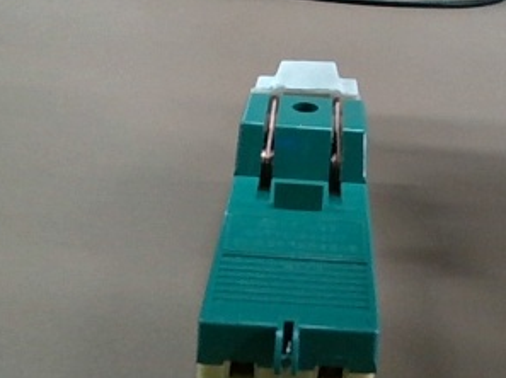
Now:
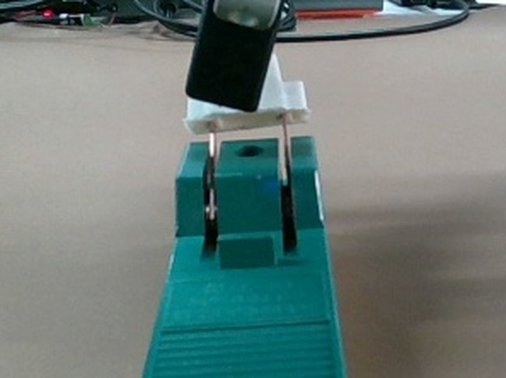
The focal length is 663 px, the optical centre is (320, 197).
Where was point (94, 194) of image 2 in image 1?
[146, 127]
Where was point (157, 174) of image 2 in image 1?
[203, 114]
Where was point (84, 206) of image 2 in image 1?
[136, 137]
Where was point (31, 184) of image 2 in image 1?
[87, 110]
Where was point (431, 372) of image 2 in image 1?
[444, 320]
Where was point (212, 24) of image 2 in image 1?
moved
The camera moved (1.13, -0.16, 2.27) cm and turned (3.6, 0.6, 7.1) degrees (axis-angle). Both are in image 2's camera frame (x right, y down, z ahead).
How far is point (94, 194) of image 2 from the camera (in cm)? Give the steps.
Same point in image 1: (146, 127)
Lens distortion: small
Corrected for the turn = (146, 127) rotated by (-3.6, -0.6, -7.1) degrees = (134, 191)
Shift in x = 134 − 94 = 40 px
Pixels from centre = 134 − 320 = -186 px
Depth = (focal length × move right − pixels from centre × move ahead) / shift = (663 × 1.13 − (-186) × 2.27) / 40 = (749.19 − (-422.22)) / 40 = 1171.41 / 40 = 29.3 cm
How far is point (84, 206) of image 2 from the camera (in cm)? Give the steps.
Same point in image 1: (136, 137)
Lens distortion: small
Corrected for the turn = (136, 137) rotated by (-3.6, -0.6, -7.1) degrees = (126, 202)
Shift in x = 126 − 84 = 42 px
Pixels from centre = 126 − 320 = -194 px
Depth = (focal length × move right − pixels from centre × move ahead) / shift = (663 × 1.13 − (-194) × 2.27) / 42 = (749.19 − (-440.38)) / 42 = 1189.57 / 42 = 28.3 cm
